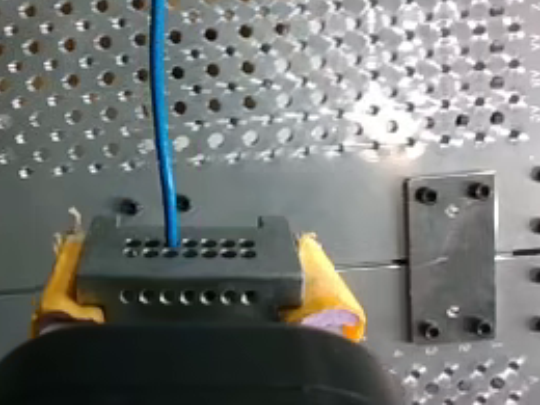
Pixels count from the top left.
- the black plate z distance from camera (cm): 36.2
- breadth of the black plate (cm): 5.1
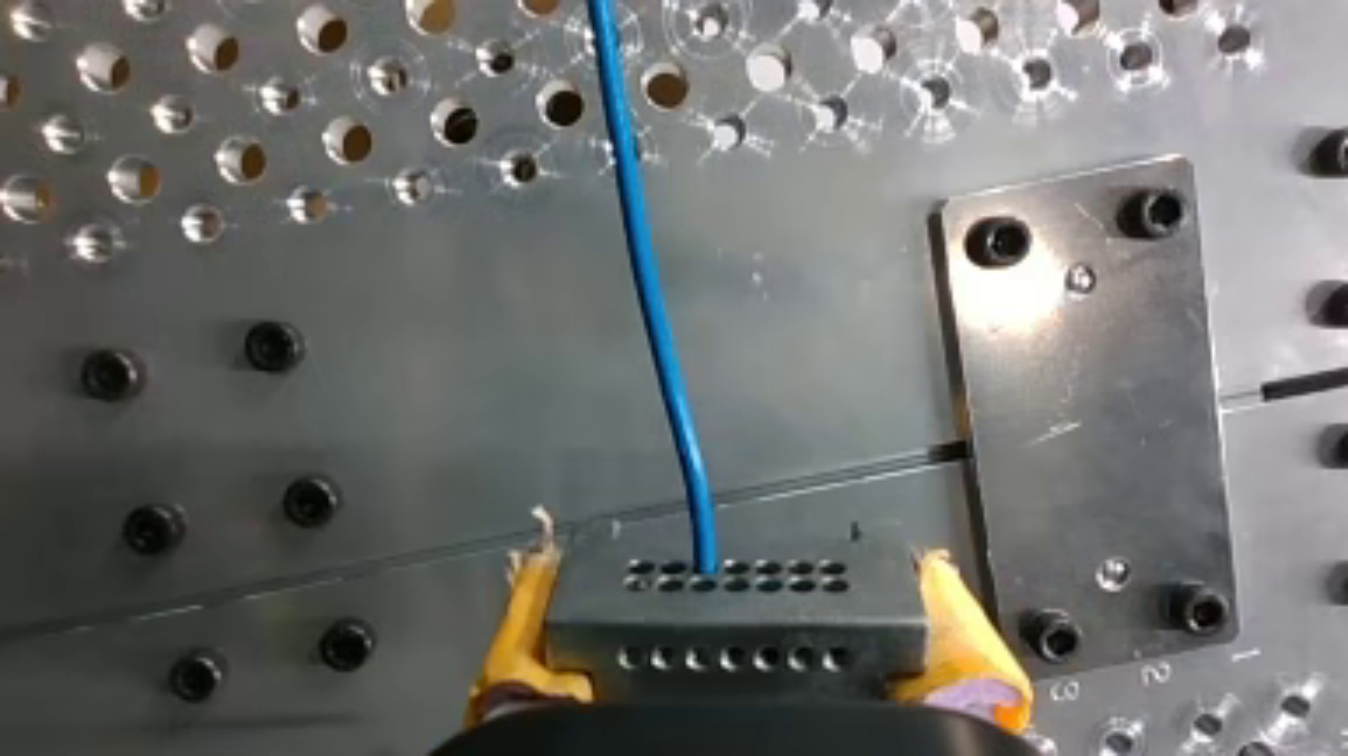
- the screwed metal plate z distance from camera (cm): 21.0
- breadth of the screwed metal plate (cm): 5.1
